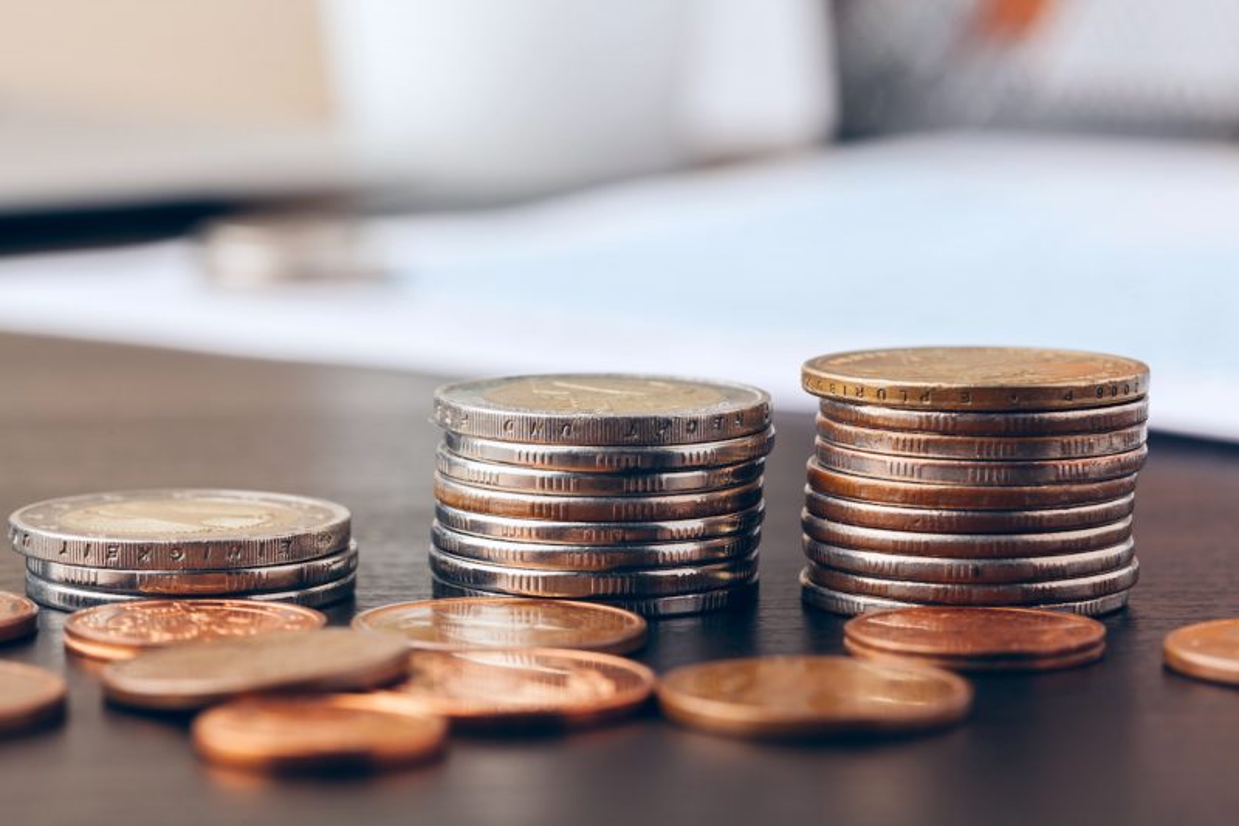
the depth at the coin seen at [978, 378]? 23.9 cm, roughly.
How far off is point [164, 603] from whoever took this picture? That's 23.6 cm.
How far from the camera would you say the scattered loose coin seen at [810, 698] is? Depth: 20.9 cm.
depth of the silver coin seen at [180, 529] Around 24.7 cm.
What distance is point [737, 453] from the camera at? 24.2 cm or so.
So how far away from us is point [858, 470] in this picture? 24.0 cm from the camera.
Find the distance between point [549, 679] and the camera. It's roughly 21.4 cm from the lens.
Could you work out the distance between point [164, 603] and the coin seen at [978, 378]? Around 6.3 cm.
